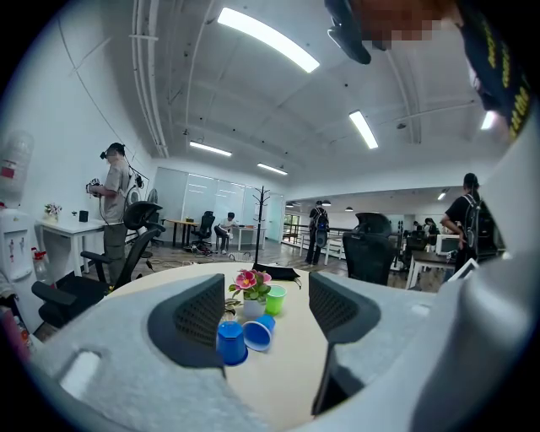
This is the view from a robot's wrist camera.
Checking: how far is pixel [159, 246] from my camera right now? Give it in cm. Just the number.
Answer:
274.9
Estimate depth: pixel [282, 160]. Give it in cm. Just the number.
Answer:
503.3
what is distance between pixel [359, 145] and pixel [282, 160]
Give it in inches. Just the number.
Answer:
114.1
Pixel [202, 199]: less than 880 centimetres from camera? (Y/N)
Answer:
Y
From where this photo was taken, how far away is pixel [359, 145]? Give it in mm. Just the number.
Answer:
3281
